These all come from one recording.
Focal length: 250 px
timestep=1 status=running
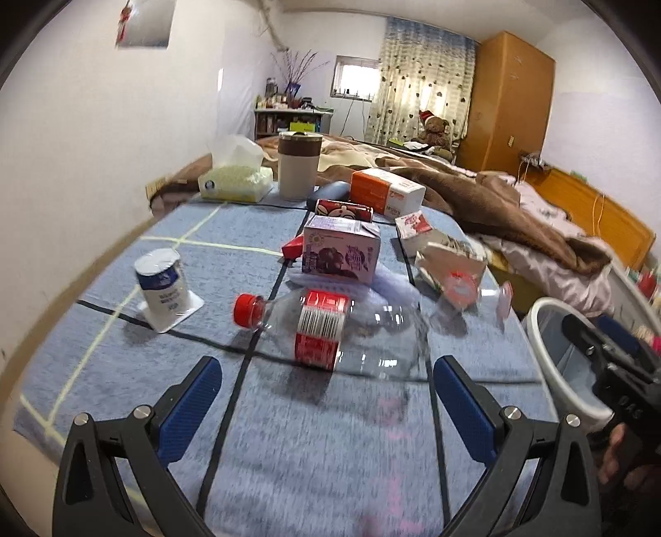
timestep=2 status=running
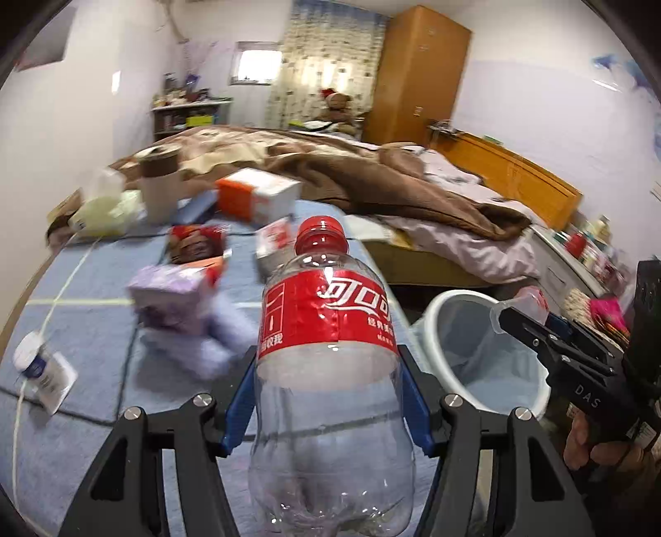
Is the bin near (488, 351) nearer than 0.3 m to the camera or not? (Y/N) N
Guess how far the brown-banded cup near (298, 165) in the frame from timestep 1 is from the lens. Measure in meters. 0.435 m
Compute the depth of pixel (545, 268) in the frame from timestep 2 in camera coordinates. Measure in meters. 0.668 m
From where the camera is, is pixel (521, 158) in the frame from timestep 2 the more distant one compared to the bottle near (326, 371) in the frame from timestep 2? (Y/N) Y
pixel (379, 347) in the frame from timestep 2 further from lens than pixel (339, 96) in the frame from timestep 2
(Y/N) N
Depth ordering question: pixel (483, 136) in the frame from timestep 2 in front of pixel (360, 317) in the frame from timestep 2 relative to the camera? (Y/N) N
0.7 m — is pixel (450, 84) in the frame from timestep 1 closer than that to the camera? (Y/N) N
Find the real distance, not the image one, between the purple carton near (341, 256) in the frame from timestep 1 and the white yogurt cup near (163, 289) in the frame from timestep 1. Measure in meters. 0.167 m
